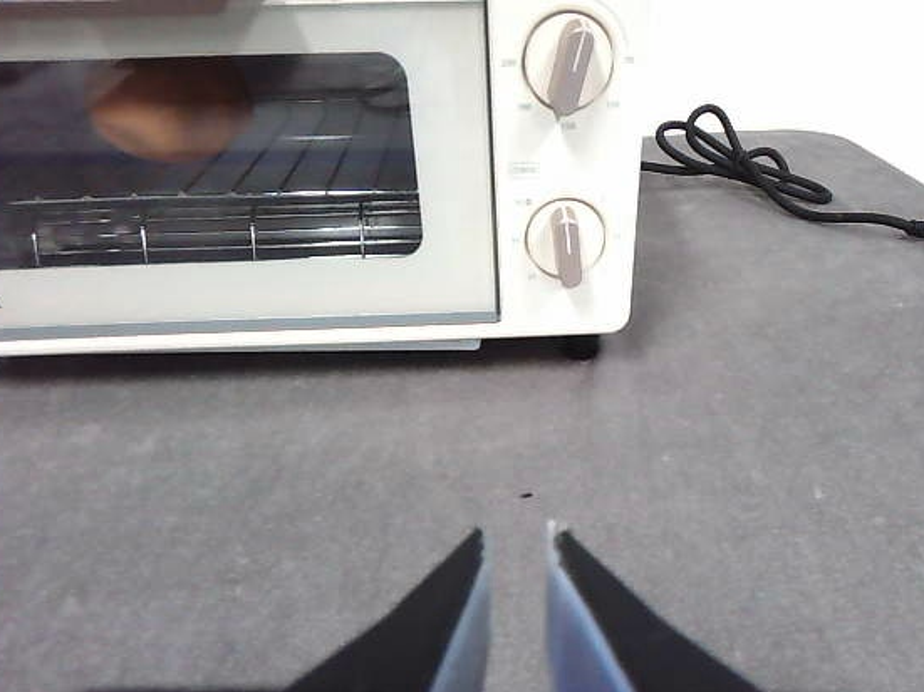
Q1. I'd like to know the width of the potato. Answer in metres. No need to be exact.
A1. 0.04 m.

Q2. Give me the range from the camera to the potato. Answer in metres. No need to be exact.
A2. 0.31 m.

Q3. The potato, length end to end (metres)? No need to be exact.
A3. 0.06 m.

